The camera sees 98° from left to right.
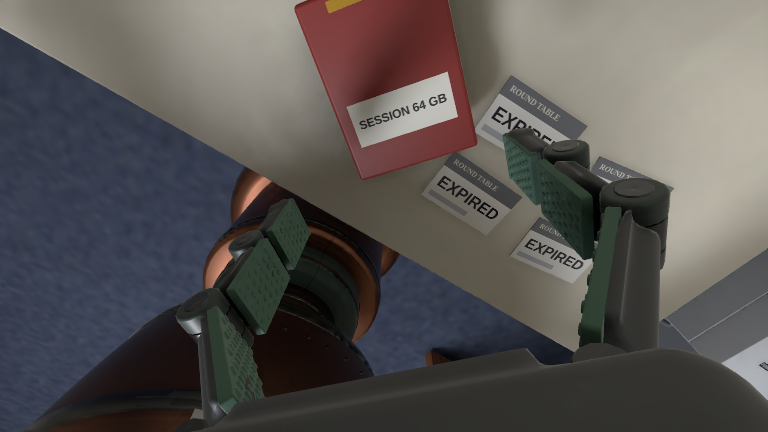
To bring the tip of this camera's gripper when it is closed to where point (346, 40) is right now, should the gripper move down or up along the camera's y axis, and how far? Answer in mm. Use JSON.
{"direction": "up", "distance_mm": 99}

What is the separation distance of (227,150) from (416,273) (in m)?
1.016

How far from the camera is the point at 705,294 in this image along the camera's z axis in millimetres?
464

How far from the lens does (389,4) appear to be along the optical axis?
20.0cm

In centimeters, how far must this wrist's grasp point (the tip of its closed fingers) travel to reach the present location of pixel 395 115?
8.4

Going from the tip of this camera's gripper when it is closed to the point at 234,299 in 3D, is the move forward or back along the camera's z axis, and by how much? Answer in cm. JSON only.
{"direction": "back", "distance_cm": 4.8}

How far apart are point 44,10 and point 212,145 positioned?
15.5cm

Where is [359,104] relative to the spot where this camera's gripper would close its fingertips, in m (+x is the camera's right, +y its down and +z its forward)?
(-0.024, -0.065, 0.057)

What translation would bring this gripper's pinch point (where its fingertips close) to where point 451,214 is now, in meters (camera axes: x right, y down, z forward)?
(0.062, 0.008, 0.177)

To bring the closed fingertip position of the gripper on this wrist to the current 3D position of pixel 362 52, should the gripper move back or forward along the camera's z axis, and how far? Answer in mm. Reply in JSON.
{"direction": "forward", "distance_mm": 43}

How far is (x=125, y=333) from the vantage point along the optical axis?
145.4cm

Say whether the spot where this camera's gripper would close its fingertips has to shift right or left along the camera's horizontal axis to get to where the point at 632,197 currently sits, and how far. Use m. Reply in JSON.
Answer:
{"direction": "right", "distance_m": 0.059}

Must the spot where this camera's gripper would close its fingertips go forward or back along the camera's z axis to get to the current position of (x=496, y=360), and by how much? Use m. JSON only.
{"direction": "back", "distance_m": 0.119}

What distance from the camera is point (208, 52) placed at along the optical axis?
0.920ft

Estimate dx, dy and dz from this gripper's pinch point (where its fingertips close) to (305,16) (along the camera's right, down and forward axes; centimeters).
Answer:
(-5.5, -11.1, 3.4)

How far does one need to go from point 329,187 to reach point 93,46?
226 millimetres

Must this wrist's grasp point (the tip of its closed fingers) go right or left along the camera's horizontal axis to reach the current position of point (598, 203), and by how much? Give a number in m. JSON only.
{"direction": "right", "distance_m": 0.060}

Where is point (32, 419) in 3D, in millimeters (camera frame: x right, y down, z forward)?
(-1867, 1081, 1786)

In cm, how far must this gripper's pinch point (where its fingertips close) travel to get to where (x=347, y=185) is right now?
17.2

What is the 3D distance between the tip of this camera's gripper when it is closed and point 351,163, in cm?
16.4
